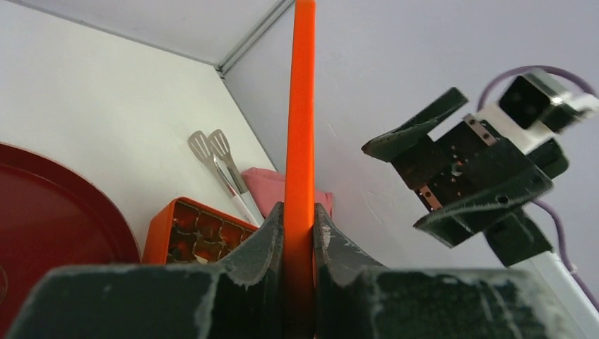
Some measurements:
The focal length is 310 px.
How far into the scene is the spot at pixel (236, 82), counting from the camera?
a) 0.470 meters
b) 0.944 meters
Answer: b
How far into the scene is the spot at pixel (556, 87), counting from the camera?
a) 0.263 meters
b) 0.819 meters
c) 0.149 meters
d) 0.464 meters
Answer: a
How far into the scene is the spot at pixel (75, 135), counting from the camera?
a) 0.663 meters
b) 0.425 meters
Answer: b
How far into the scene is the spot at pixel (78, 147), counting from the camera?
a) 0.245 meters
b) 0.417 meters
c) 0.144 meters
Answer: b
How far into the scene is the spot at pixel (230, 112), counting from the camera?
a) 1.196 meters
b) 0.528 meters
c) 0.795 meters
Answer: c
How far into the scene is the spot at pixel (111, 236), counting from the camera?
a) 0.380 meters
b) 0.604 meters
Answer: a
